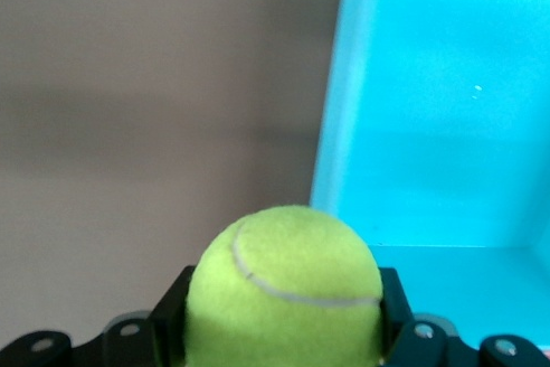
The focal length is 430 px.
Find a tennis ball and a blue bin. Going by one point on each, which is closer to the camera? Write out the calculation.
Tennis ball: pixel (285, 295), depth ≈ 11.7 cm
Blue bin: pixel (499, 146), depth ≈ 35.9 cm
Compare the depths: 11.7 < 35.9
Answer: tennis ball
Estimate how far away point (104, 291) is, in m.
0.354
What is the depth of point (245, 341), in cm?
11.4
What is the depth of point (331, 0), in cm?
28.2
